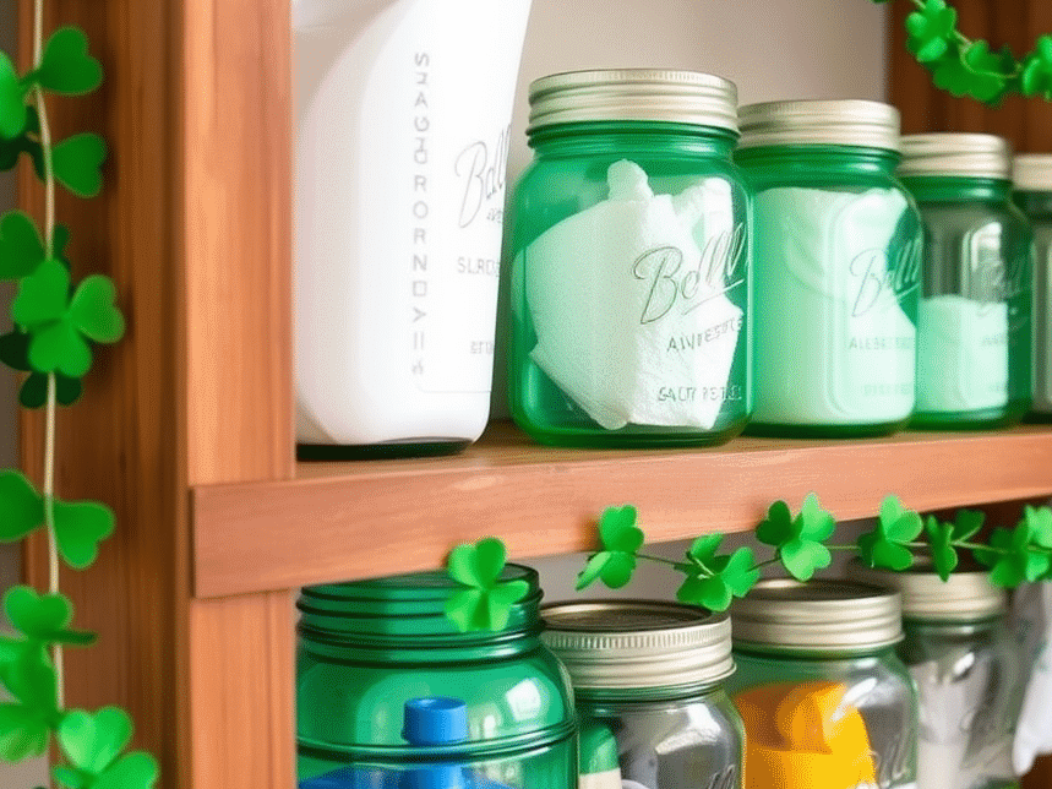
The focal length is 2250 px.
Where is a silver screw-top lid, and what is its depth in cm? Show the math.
Position in the image: (632, 98)
Opposite edges: (529, 98), (736, 99)
Size in the image = √((736 − 529)² + (99 − 98)²) = 207 px
Physical size ≈ 8.3 cm
Distance = focal length × physical size ÷ size in the image = 2250 × 8.3 ÷ 207 = 90.2 cm
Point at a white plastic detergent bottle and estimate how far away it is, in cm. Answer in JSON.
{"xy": [408, 59], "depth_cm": 76.0}
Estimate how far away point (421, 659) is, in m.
0.84
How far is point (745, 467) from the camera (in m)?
0.88
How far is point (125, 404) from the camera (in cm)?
73.3
